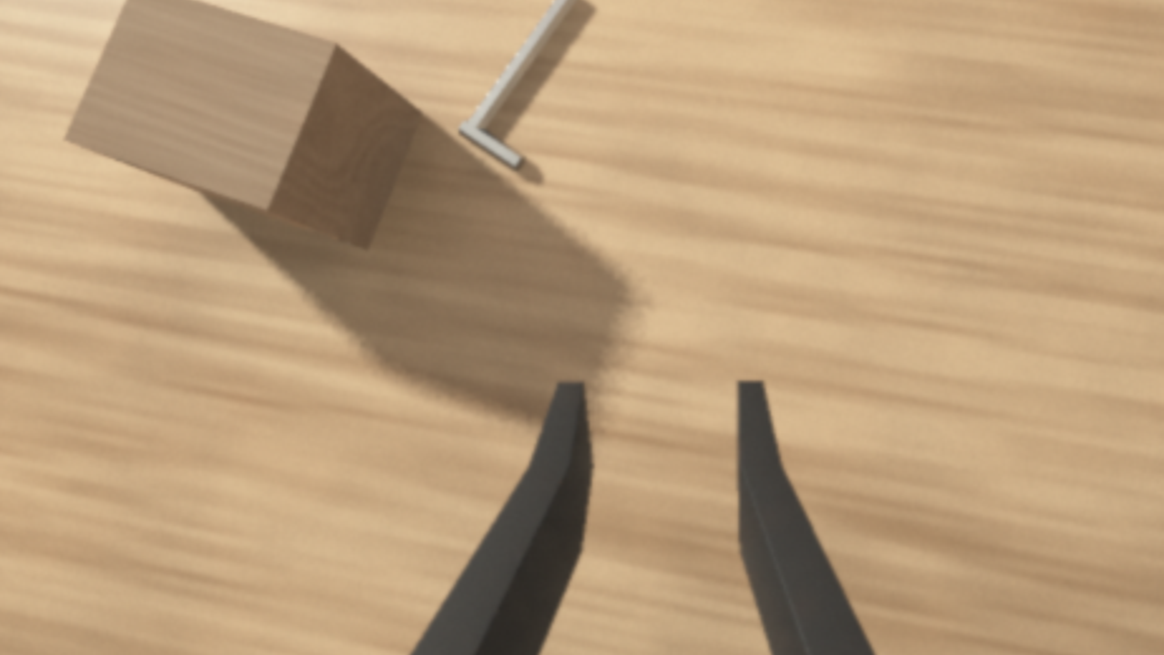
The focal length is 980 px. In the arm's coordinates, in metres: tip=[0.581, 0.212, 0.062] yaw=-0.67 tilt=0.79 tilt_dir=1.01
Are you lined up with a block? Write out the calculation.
Block: at (248, 114)
Going straight down, the gripper lands at: (700, 427)
Offset right in the image ≈ -0.082 m
Offset up in the image ≈ 0.059 m
Image right, in the arm's axes = (cos(yaw), sin(yaw)) = (cos(-0.67), sin(-0.67)) = (0.784, -0.621)
Image up, in the arm's axes = (-sin(yaw), cos(yaw)) = (0.621, 0.784)
Move = offset right × image right + offset up × image up = -0.082 × (0.784, -0.621) + 0.059 × (0.621, 0.784) = (-0.028, 0.097) m
Goal = tip + move = (0.581, 0.212) + (-0.028, 0.097) = (0.553, 0.309) m
Length of the move = √((-0.028)² + 0.097²) = 0.101 m
Lined up (within 0.02 m)? 0.101 ≥ 0.02, so no
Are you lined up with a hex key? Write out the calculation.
Hex key: at (510, 79)
Going straight down, the gripper lands at: (700, 427)
Offset right in the image ≈ -0.043 m
Offset up in the image ≈ 0.078 m
Image right, in the arm's axes = (cos(yaw), sin(yaw)) = (cos(-0.67), sin(-0.67)) = (0.784, -0.621)
Image up, in the arm's axes = (-sin(yaw), cos(yaw)) = (0.621, 0.784)
Move = offset right × image right + offset up × image up = -0.043 × (0.784, -0.621) + 0.078 × (0.621, 0.784) = (0.015, 0.088) m
Goal = tip + move = (0.581, 0.212) + (0.015, 0.088) = (0.596, 0.300) m
Length of the move = √(0.015² + 0.088²) = 0.089 m
Lined up (within 0.02 m)? 0.089 ≥ 0.02, so no
